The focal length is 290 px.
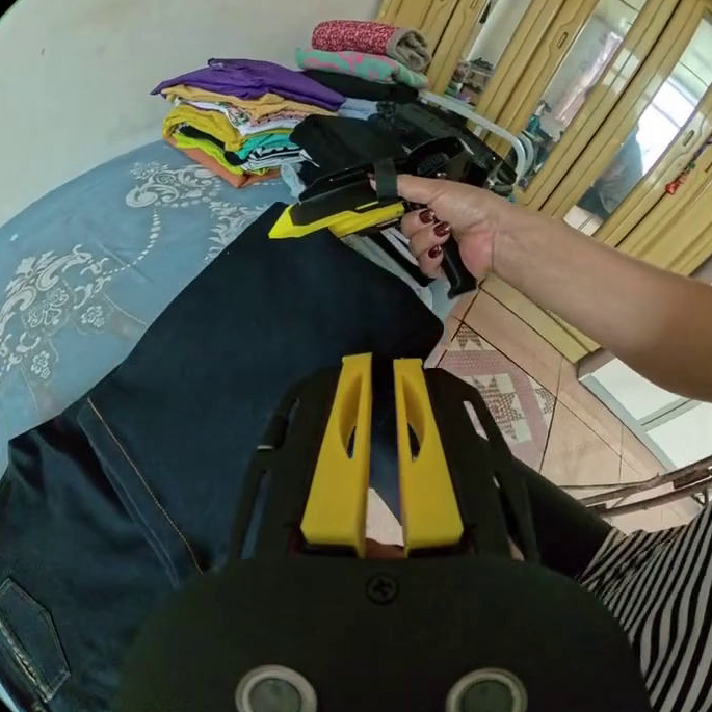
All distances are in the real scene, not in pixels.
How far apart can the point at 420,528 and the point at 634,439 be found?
2.429 meters

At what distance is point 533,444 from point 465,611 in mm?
1524

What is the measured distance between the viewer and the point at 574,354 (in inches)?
62.20

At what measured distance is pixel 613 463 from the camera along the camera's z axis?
4.185 ft

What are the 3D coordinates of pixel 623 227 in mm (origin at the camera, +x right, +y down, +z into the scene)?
(1309, -671, 990)

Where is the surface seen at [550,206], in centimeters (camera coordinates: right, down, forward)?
(97.6, -78.6, 118.2)

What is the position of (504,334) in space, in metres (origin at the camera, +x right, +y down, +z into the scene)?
(0.870, -0.136, 1.579)

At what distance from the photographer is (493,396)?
132.6 centimetres

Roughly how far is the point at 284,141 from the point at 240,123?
0.143 metres

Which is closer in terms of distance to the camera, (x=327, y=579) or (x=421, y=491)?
(x=327, y=579)

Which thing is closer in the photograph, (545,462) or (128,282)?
(128,282)

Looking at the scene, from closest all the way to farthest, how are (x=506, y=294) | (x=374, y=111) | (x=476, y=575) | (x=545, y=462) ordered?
(x=476, y=575) < (x=374, y=111) < (x=545, y=462) < (x=506, y=294)

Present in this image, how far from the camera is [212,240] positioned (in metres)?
0.570

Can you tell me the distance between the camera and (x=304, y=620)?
1.58 inches

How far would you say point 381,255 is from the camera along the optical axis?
1.888 feet

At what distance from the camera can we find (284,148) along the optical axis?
2.269 ft

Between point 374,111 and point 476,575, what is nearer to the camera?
point 476,575

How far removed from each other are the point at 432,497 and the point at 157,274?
626 mm

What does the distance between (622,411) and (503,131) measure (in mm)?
1835

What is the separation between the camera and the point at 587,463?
1239mm

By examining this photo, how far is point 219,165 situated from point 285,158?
186 mm

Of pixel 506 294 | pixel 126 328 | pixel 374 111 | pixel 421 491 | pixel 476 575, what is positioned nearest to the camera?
pixel 476 575

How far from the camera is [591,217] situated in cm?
111.0
